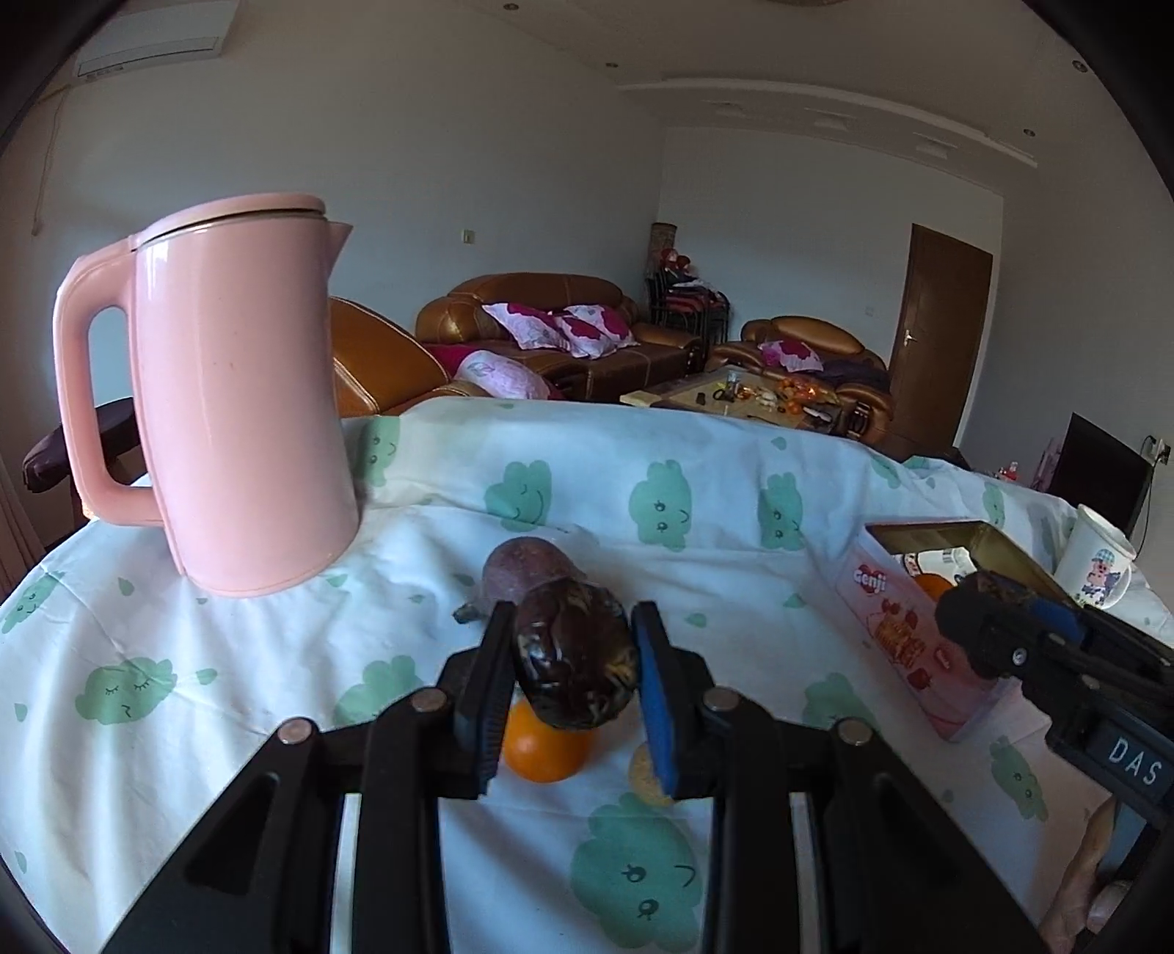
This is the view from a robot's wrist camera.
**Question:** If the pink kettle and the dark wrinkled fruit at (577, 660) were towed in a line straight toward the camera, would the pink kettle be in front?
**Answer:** No.

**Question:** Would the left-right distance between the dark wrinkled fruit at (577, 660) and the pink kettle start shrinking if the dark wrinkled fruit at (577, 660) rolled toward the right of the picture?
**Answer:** No.

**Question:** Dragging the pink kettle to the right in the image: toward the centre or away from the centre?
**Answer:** Toward the centre.

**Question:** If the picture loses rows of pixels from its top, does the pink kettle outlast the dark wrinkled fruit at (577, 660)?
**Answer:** No.

